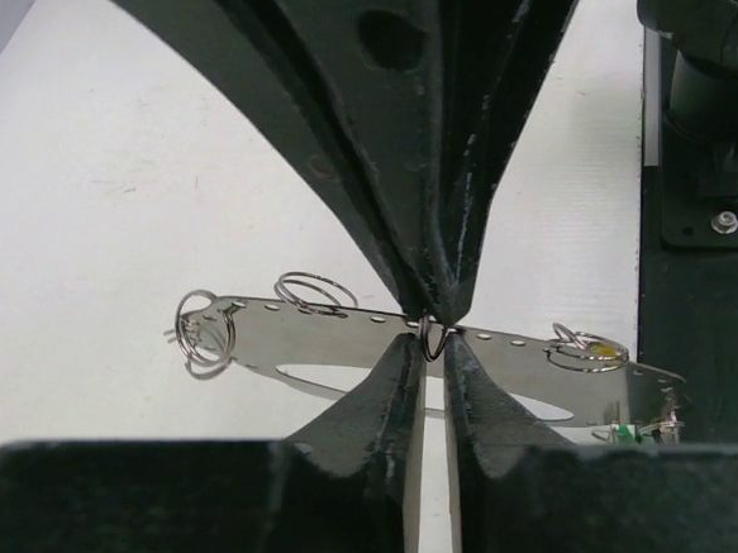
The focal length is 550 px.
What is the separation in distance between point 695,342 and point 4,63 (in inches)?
31.61

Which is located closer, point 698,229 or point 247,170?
point 698,229

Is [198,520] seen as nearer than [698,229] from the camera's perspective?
Yes

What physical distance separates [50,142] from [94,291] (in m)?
0.219

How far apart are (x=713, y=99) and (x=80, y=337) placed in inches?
19.10

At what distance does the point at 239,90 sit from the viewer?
0.292 ft

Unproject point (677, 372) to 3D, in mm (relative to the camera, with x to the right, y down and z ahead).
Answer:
(167, 52, 278)

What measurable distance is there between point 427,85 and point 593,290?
0.895 ft

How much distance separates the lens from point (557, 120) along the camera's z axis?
1.242 ft

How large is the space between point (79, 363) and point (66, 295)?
0.073 m

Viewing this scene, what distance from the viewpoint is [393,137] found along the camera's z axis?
0.287ft

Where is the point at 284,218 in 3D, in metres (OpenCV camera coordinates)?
(-0.064, -0.045, 0.439)

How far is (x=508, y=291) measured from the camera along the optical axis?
33.9cm

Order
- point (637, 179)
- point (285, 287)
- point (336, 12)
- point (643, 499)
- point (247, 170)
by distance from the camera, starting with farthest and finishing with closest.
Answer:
point (247, 170) → point (285, 287) → point (637, 179) → point (336, 12) → point (643, 499)

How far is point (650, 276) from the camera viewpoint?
30.6 centimetres

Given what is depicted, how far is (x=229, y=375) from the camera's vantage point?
0.399m

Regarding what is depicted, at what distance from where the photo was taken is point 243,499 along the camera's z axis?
0.033 metres

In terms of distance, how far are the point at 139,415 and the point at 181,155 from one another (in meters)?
0.234

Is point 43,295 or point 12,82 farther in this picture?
point 12,82

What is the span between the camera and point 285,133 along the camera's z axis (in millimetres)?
96

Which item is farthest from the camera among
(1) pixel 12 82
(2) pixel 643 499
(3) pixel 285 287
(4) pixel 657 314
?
(1) pixel 12 82

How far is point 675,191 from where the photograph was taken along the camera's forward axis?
0.313m

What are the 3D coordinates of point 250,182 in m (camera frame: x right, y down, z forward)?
(-0.096, -0.077, 0.469)
